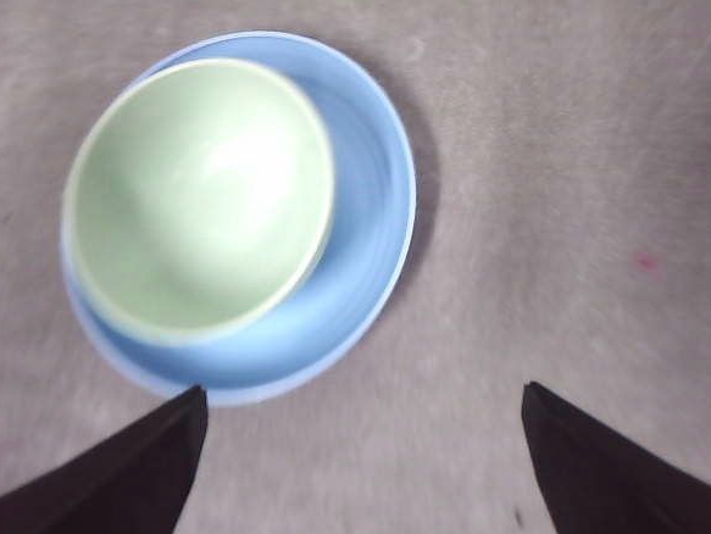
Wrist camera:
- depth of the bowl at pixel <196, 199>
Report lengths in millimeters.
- Around 324 mm.
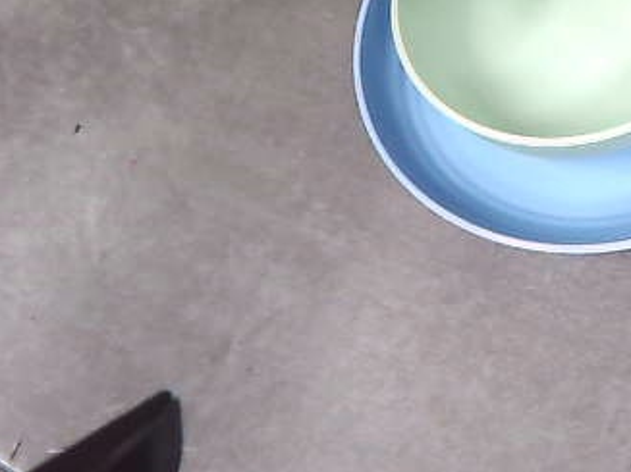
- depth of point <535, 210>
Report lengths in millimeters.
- Around 342 mm.
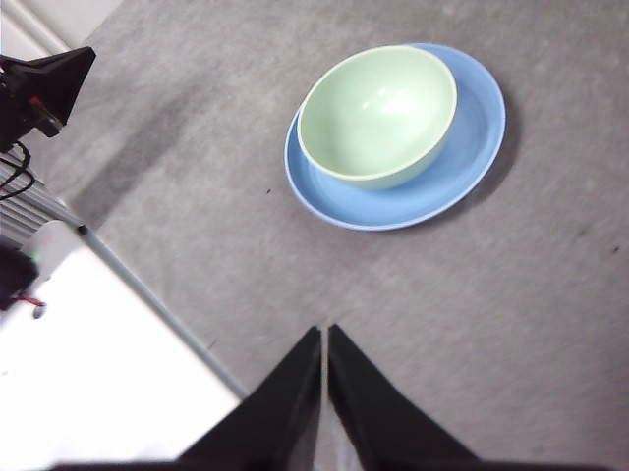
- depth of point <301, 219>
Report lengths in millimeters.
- Around 425 mm.
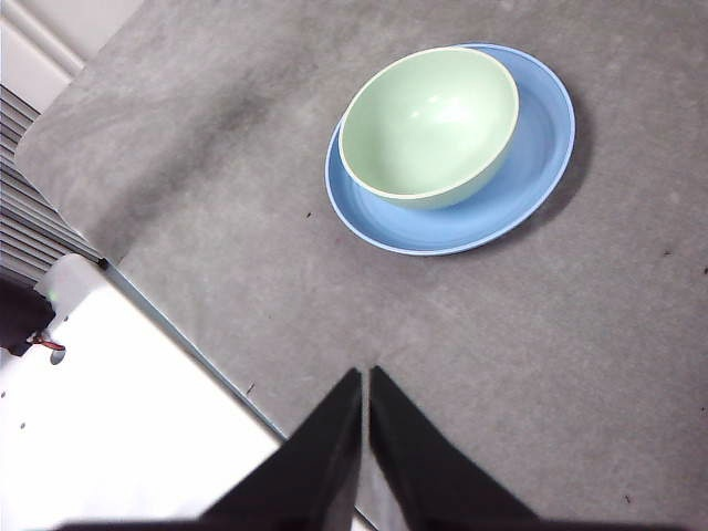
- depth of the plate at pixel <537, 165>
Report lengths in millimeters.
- Around 379 mm.
